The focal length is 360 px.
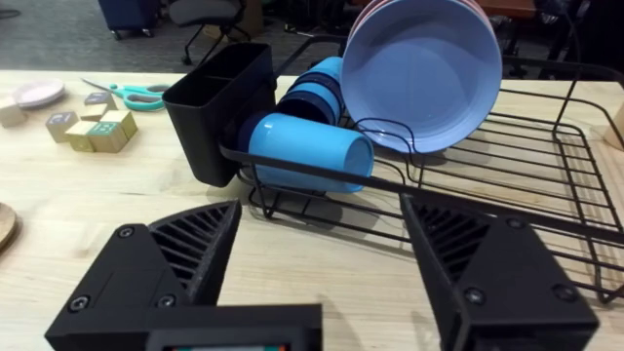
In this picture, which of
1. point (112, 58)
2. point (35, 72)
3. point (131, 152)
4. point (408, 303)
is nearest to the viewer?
point (408, 303)

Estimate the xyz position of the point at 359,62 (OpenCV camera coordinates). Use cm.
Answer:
(5.1, -12.8, 42.4)

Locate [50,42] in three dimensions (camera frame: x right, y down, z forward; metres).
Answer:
(-2.325, -1.122, 3.112)

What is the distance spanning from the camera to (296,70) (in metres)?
2.673

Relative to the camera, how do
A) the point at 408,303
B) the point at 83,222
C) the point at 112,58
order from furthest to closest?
the point at 112,58 → the point at 83,222 → the point at 408,303

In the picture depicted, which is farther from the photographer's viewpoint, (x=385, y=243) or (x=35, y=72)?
(x=35, y=72)

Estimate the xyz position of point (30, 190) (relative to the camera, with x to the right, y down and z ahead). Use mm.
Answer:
(-335, 24, 418)

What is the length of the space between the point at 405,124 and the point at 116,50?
127.85 inches

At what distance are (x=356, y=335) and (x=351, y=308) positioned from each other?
0.076ft

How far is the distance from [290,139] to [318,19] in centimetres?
299.7

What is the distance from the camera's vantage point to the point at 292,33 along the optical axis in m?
3.219

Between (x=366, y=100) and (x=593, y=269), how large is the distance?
28.5 cm

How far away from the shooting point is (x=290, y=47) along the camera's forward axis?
2.984 metres

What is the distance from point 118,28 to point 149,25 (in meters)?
0.260

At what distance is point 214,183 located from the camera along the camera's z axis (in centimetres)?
36.6

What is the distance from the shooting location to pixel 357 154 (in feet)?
1.002

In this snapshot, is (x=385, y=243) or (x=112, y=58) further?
(x=112, y=58)

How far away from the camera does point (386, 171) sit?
17.14 inches

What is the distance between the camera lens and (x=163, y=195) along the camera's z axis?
0.408m

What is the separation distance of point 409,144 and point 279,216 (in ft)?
0.573

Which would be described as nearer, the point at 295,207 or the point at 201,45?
the point at 295,207

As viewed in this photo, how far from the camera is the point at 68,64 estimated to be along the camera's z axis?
2.757 meters

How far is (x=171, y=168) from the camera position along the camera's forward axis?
1.466ft
